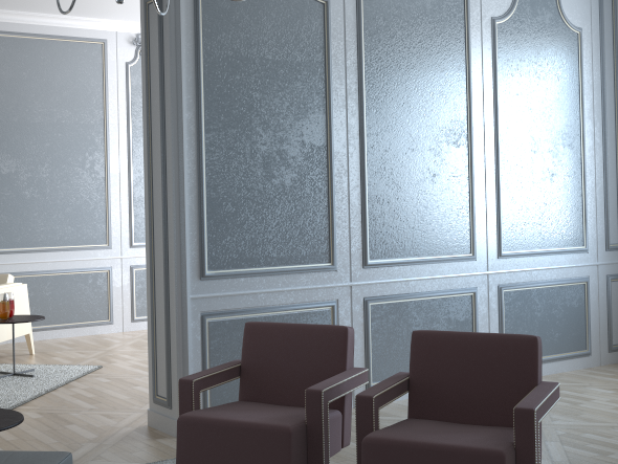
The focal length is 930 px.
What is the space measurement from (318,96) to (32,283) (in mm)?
3839

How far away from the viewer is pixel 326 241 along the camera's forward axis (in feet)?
16.0

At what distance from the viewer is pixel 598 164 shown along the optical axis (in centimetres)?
618

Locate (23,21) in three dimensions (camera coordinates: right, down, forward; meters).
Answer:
(-2.38, -1.76, 7.56)

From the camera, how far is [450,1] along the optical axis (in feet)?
17.7

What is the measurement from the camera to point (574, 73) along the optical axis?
19.8ft

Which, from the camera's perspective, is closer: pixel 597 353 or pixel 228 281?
pixel 228 281

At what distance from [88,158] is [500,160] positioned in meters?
3.82

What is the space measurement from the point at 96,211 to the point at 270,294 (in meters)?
3.72

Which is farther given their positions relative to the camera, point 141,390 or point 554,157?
point 554,157

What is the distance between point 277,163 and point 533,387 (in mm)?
1955

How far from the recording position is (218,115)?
14.7 feet

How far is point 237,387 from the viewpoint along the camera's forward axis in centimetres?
458

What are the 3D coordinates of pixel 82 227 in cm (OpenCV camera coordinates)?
(-196, -3, 790)

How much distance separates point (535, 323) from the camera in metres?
5.84

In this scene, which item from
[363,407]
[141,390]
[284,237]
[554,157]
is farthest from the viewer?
[554,157]

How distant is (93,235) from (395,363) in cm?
371

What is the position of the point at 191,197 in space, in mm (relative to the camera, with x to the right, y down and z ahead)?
(-564, -165, 4414)

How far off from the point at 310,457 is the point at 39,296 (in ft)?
16.6

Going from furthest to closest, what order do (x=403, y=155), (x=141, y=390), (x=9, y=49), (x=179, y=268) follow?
(x=9, y=49) → (x=141, y=390) → (x=403, y=155) → (x=179, y=268)

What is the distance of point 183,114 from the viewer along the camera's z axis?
4.37 metres

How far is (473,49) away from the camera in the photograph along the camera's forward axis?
5.51m

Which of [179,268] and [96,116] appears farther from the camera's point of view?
[96,116]
